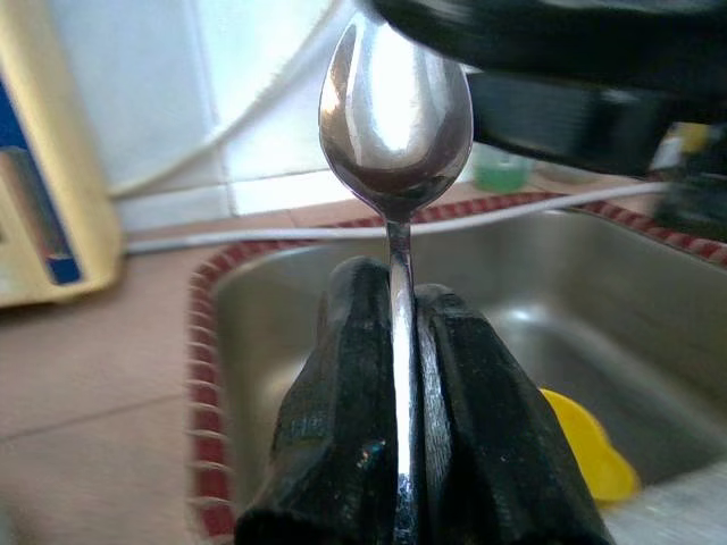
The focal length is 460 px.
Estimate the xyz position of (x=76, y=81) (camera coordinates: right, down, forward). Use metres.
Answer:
(-0.246, -0.161, 0.383)

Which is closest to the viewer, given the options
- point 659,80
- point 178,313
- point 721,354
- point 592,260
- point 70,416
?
point 659,80

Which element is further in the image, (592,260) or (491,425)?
(592,260)

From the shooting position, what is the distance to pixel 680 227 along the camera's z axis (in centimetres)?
10.1

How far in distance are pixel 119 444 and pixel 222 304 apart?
0.524 feet

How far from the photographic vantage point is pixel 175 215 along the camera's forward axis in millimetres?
455

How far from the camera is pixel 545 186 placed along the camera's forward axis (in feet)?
1.737

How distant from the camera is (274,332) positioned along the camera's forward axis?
42.6 cm

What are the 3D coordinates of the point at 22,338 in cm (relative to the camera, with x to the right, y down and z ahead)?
(-22.0, 4.4, 28.9)

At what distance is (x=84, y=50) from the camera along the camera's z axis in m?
0.376

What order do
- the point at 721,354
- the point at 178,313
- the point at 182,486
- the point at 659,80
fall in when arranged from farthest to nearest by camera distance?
the point at 721,354 → the point at 178,313 → the point at 182,486 → the point at 659,80

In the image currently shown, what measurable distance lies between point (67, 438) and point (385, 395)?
8.84 inches

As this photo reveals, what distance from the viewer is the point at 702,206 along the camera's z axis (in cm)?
9.5

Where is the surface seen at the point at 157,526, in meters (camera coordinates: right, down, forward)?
(-0.082, 0.100, 0.177)

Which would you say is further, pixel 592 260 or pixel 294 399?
pixel 592 260

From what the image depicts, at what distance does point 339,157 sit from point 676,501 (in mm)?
149

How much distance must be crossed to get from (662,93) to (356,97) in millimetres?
63

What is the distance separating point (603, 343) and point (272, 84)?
42.8 centimetres

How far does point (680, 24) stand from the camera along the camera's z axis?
7.5cm

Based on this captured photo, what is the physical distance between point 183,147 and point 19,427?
28.6 centimetres

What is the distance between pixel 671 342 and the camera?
41.7 cm

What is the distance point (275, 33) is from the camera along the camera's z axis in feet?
1.386

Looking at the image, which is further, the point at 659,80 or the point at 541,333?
the point at 541,333
